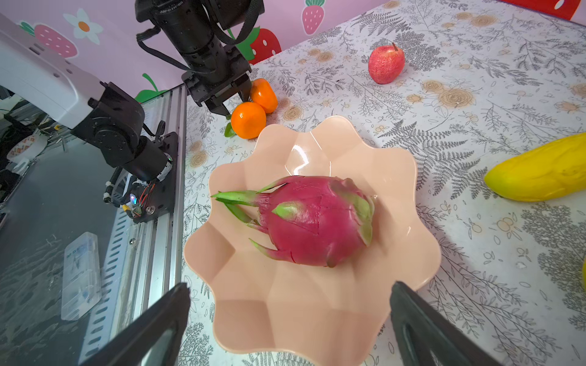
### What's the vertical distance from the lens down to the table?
It's 0.252 m up.

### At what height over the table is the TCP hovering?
The tips are 0.150 m up.

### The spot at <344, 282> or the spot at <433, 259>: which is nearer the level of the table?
The spot at <344, 282> is lower.

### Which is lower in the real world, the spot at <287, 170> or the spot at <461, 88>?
The spot at <461, 88> is lower.

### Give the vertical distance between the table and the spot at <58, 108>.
It's 0.170 m up.

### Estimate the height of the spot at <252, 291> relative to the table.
Its height is 0.029 m.

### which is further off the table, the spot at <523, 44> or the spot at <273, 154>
It's the spot at <273, 154>.

